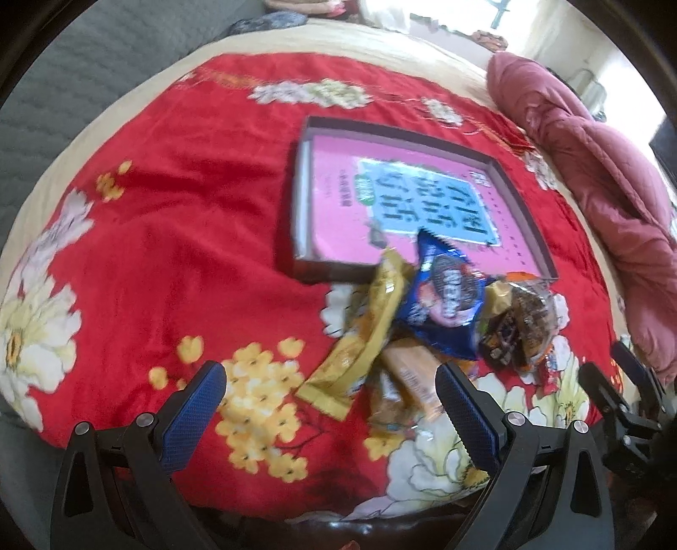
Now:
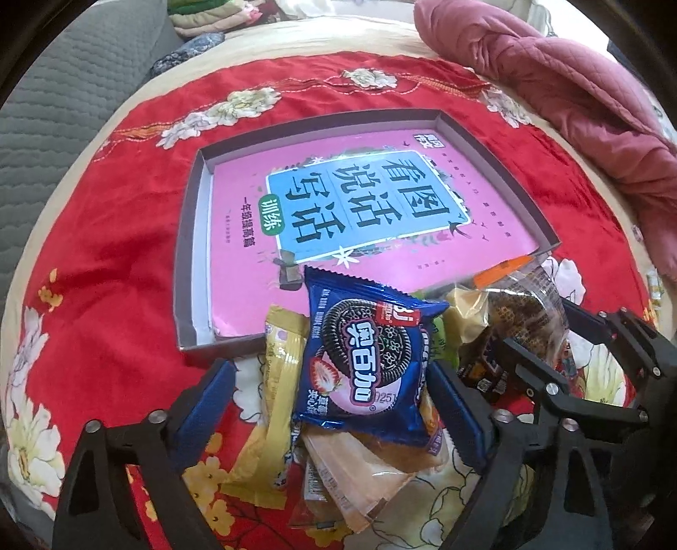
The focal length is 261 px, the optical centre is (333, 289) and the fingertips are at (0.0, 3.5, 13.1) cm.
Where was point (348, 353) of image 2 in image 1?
[443, 285]
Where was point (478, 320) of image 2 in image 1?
[505, 300]
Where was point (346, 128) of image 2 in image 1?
[423, 147]
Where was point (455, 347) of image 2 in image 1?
[485, 318]
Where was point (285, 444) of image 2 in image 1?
[376, 350]
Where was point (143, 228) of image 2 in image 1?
[243, 159]
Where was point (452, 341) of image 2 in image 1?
[486, 312]
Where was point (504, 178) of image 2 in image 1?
[529, 225]
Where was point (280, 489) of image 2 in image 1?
[352, 396]
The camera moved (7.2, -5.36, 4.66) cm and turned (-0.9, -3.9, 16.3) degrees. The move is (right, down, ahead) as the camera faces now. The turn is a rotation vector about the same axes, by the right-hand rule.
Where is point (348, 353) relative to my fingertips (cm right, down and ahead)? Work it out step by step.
Same point in image 1: (443, 285)
Lens distortion: too large to triangulate
Estimated depth ≈ 10.8 cm
Right of the camera = (x − centre x) × depth / focal length = (348 − 333) × 10.8 / 261 = 0.6 cm
Down from the camera = (y − centre y) × depth / focal length = (353 − 289) × 10.8 / 261 = 2.6 cm
From the fingertips = (right, down, depth) − fingertips = (0.6, 2.6, 10.8) − (0.0, 3.5, 13.1) = (0.6, -0.9, -2.3) cm
Is that point where the fingertips would close? maybe
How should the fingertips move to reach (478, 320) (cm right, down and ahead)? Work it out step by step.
Same point in image 1: (505, 300)
Lens distortion: too large to triangulate
Estimated depth ≈ 12.7 cm
Right of the camera ≈ 8.0 cm
Down from the camera ≈ 1.7 cm
From the fingertips = (right, down, depth) − fingertips = (8.0, 1.7, 12.7) − (0.0, 3.5, 13.1) = (8.0, -1.8, -0.4) cm
Is that point where the fingertips would close? no
